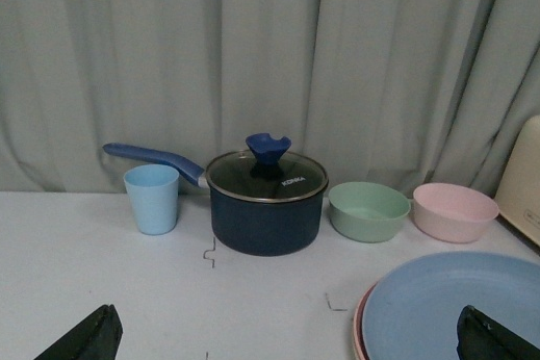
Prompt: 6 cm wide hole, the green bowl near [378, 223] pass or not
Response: no

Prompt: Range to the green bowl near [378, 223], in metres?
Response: 0.569 m from the camera.

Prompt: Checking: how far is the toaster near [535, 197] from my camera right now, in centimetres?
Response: About 58.2 cm from the camera.

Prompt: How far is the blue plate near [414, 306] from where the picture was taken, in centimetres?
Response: Maybe 45.6 cm.

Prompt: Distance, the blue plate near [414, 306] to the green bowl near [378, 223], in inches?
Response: It's about 5.7 in.

